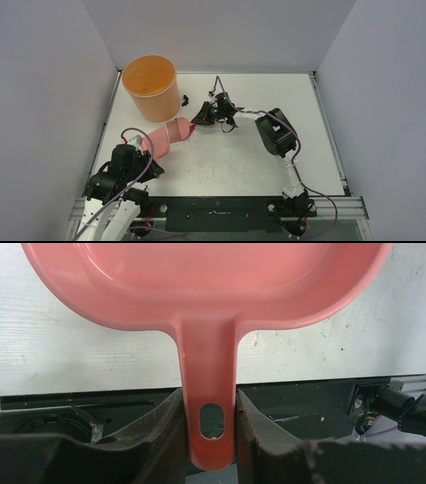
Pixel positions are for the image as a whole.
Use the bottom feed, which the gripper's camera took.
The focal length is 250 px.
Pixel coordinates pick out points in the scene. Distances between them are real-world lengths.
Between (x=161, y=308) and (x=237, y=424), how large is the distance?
6.3 centimetres

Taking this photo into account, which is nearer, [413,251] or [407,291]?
[413,251]

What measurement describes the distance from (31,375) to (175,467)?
0.193 metres

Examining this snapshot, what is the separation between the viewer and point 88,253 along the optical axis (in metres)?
0.109

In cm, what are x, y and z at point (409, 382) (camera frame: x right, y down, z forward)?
(50.9, 5.0, 61.1)

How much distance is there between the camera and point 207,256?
0.362 feet

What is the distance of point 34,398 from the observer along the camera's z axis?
23.0 cm

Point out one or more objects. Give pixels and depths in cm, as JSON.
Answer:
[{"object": "visible pan", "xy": [207, 273], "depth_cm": 11.3}]

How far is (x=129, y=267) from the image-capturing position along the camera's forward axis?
112mm

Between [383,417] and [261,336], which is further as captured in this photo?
[383,417]

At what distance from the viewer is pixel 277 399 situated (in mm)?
389

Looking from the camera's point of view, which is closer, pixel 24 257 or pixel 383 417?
pixel 24 257

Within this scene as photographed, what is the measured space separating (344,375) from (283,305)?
0.417 metres

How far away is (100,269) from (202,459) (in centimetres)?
10.3

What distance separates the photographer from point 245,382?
347 mm

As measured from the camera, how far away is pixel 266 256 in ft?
0.361

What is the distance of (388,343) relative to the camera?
1.632ft

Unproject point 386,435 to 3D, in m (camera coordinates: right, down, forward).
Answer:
(0.468, 0.194, 0.635)
